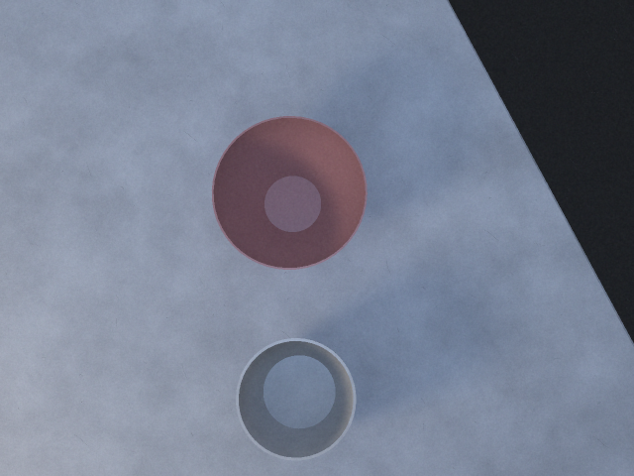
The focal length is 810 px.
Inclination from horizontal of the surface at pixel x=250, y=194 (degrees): 53 degrees
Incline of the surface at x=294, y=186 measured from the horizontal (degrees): 0 degrees
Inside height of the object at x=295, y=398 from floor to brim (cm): 6.8cm
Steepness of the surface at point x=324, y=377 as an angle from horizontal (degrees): 1 degree
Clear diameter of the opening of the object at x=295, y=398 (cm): 8.3cm
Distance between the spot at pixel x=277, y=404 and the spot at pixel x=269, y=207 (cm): 15.9cm
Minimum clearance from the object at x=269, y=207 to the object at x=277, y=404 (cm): 5.1cm
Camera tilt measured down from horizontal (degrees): 83 degrees
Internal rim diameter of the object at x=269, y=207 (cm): 11.5cm
